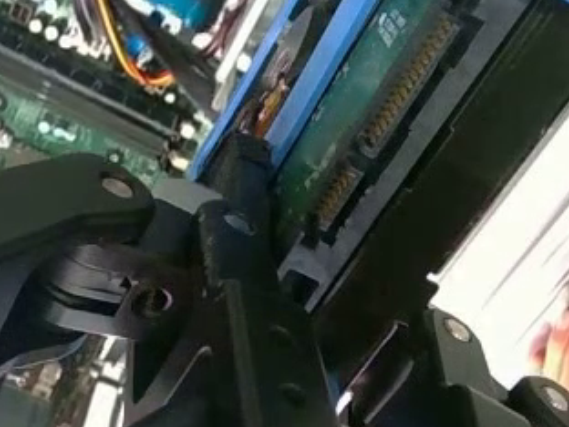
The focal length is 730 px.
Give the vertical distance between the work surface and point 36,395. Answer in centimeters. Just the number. 5.0
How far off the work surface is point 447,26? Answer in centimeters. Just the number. 31.5
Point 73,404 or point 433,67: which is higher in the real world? point 433,67
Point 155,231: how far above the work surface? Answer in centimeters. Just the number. 32.4
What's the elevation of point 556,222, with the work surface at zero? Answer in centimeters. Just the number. 0.0
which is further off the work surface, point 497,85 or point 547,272 point 497,85
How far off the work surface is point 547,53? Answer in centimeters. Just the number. 32.2
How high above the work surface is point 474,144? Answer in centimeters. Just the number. 32.2
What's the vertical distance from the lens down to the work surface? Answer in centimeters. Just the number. 42.6
